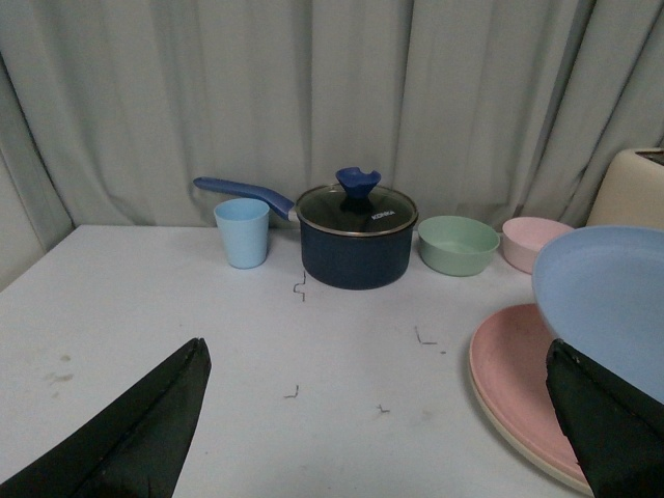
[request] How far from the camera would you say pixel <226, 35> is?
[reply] about 522 millimetres
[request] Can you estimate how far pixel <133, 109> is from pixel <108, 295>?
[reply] about 257 millimetres
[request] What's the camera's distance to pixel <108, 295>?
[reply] about 549 millimetres
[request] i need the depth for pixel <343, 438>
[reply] about 367 millimetres
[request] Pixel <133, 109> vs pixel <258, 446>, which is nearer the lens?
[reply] pixel <258, 446>
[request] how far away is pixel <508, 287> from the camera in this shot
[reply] about 580 millimetres
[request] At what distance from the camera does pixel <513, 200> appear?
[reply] about 662 millimetres
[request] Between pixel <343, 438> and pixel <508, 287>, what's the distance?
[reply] about 340 millimetres
